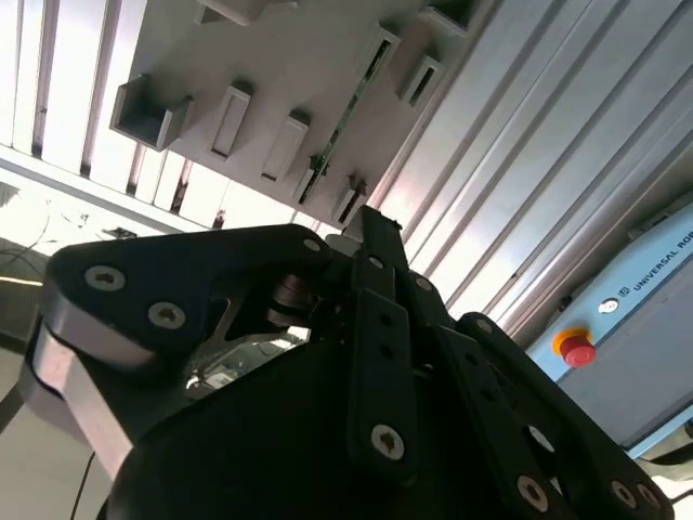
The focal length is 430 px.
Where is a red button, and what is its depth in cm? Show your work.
Location: (578, 352)
Edge pixels: (560, 351), (595, 351)
Span in the image = 595 - 560 = 35 px
Real span ~ 3.0 cm
Depth = focal length * real span / span in the image = 430 * 3.0 / 35 = 36.9 cm
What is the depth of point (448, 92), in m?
0.326
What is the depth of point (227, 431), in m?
0.063
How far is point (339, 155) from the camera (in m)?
0.347
